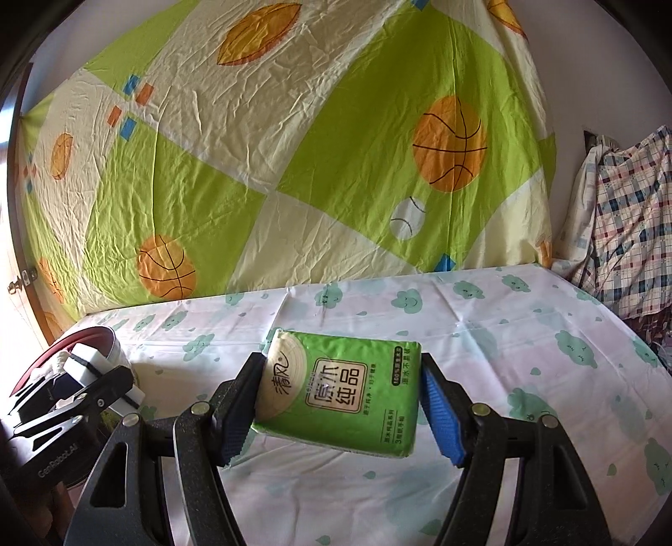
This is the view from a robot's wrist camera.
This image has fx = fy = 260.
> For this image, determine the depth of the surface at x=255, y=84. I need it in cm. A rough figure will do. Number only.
28
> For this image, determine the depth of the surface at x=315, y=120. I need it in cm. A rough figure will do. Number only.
31
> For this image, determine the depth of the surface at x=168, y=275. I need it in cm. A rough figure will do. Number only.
42
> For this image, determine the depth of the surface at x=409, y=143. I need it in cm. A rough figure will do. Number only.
34
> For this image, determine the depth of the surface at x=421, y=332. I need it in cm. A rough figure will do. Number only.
28
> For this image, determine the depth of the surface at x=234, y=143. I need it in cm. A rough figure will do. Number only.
32
